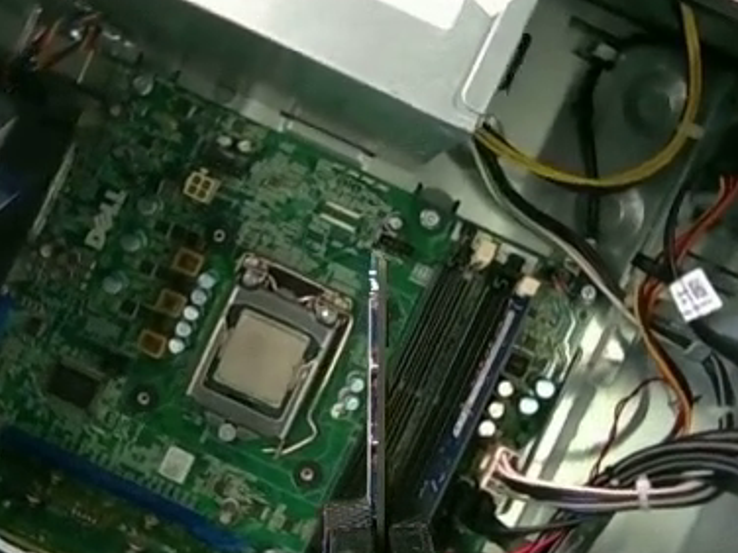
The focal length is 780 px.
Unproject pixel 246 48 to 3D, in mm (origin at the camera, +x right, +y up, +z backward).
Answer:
(-34, 63, -210)

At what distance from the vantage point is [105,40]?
0.999 ft

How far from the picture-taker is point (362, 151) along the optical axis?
0.326 metres

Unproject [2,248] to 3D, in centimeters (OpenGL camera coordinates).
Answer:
(-12.6, 1.0, -26.2)

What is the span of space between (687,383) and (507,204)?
0.099 metres

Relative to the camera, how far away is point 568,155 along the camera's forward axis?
1.099ft

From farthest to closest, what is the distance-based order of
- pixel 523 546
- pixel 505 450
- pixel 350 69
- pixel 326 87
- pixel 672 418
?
pixel 672 418 > pixel 505 450 > pixel 523 546 > pixel 326 87 > pixel 350 69

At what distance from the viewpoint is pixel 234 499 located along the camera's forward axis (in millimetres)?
328

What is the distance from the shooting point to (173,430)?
0.325 m

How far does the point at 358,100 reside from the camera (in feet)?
0.700

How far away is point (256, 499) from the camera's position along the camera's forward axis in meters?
0.328

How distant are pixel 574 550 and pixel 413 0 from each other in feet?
0.638

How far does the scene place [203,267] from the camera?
321mm

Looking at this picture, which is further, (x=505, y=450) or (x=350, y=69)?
(x=505, y=450)

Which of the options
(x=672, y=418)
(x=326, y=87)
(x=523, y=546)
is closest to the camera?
(x=326, y=87)

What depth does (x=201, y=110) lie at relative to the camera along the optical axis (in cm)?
31.7

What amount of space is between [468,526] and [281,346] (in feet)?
0.333

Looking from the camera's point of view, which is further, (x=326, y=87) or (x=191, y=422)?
(x=191, y=422)

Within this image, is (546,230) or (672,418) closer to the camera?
(546,230)

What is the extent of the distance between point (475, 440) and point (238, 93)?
17.3 cm

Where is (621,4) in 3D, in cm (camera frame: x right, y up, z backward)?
(10.3, 11.1, -31.6)

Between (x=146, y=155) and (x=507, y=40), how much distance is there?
18.6 centimetres

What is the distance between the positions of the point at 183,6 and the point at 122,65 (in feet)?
0.451
